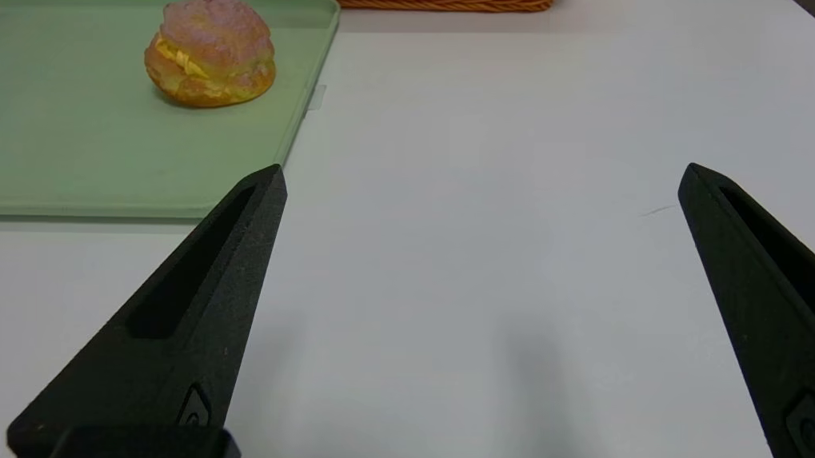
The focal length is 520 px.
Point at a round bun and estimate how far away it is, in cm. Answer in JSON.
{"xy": [209, 62], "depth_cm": 31.5}
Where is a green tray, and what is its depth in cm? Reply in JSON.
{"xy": [57, 138], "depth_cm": 31.2}
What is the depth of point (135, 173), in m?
0.289
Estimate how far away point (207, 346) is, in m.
0.078
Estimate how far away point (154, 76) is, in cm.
32.9
